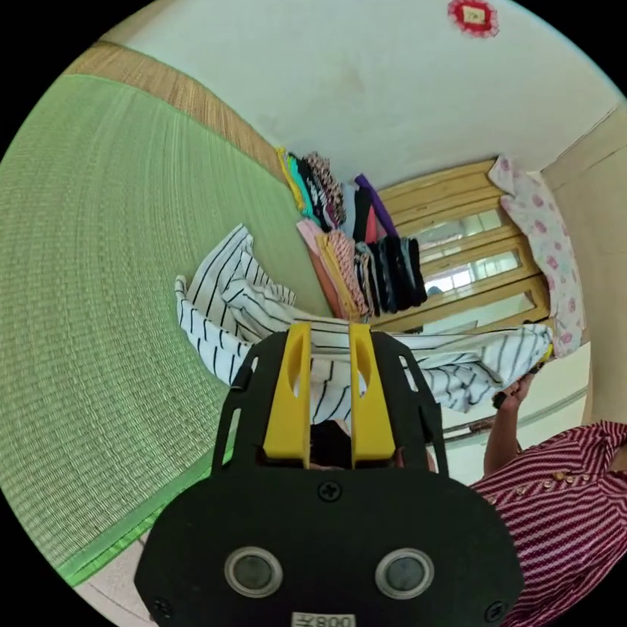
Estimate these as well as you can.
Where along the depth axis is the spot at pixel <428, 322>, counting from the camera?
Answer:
61 in
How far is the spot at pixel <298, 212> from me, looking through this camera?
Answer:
34 in
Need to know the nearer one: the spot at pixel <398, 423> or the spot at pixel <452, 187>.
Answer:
the spot at pixel <398, 423>
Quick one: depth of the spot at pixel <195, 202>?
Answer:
13 in
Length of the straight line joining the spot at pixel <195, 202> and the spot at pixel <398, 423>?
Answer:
18 in
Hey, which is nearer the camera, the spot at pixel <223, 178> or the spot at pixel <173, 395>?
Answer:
the spot at pixel <173, 395>
